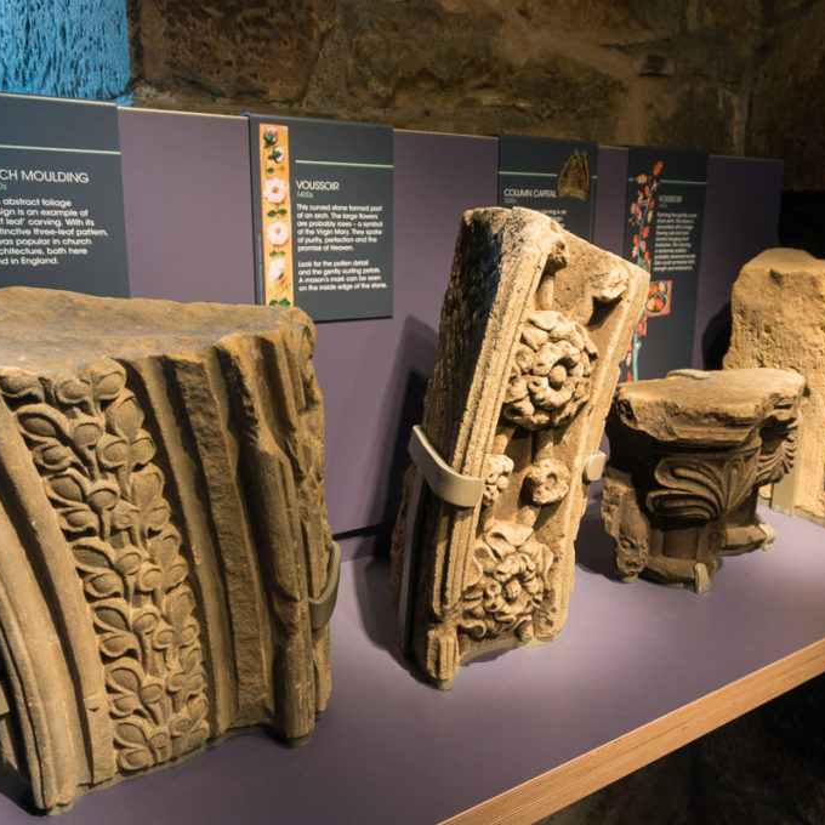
> Find the real distance, not the image one, between the exhibit label card located at (x=13, y=193) and the carved stone fragment located at (x=131, y=525). Give it in centimeters. Don't use digits.
thirty-three centimetres
> depth check: the exhibit label card located at (x=13, y=193) vs the carved stone fragment located at (x=131, y=525), which is farther
the exhibit label card
